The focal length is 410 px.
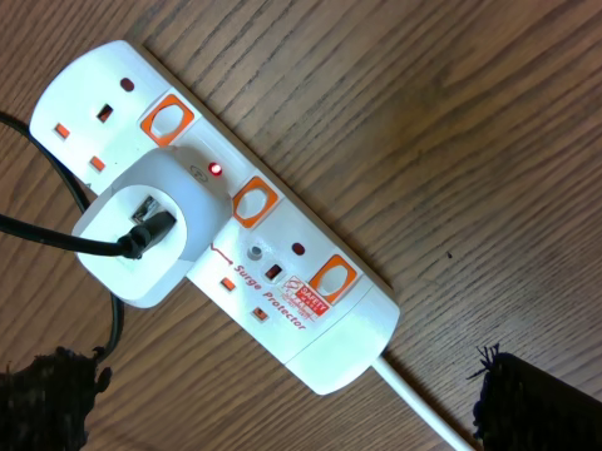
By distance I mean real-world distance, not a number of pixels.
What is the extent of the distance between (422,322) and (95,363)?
7.95 inches

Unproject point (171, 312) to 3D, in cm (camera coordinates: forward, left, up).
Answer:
(24.0, 7.7, -5.2)

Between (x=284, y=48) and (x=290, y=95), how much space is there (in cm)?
2.2

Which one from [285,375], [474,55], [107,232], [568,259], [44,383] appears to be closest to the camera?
[44,383]

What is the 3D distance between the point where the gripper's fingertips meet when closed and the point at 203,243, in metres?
0.09

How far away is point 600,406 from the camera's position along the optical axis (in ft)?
0.23

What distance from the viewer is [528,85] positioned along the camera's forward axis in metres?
0.19

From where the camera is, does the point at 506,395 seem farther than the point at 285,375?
No

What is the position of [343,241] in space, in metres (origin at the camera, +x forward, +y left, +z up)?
(0.213, -0.022, -0.008)

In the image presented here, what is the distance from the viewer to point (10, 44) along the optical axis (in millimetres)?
201

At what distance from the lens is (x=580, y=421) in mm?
68

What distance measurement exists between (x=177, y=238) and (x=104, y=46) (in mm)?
94

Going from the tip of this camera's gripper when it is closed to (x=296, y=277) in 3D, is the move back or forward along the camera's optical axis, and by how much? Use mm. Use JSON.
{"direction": "forward", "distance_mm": 102}

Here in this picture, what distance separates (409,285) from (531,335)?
0.07m

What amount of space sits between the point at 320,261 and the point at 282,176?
0.158 ft

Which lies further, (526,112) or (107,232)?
(526,112)

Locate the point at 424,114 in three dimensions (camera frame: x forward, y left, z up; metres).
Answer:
(0.194, -0.058, 0.053)

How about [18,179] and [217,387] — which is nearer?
[18,179]

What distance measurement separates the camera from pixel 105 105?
0.18 metres

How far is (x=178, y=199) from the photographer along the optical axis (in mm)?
156

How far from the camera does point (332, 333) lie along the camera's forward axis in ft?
0.67

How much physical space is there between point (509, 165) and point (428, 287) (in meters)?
0.07

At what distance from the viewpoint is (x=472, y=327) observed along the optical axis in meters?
0.22

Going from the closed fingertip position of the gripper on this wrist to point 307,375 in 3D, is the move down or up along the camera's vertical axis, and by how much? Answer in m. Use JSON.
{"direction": "down", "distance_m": 0.044}

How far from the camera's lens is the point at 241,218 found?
0.19 m

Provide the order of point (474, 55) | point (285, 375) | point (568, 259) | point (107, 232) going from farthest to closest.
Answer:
point (285, 375) → point (568, 259) → point (474, 55) → point (107, 232)

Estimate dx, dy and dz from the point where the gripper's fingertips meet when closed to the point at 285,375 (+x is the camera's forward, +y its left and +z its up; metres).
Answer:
(0.150, 0.007, -0.056)
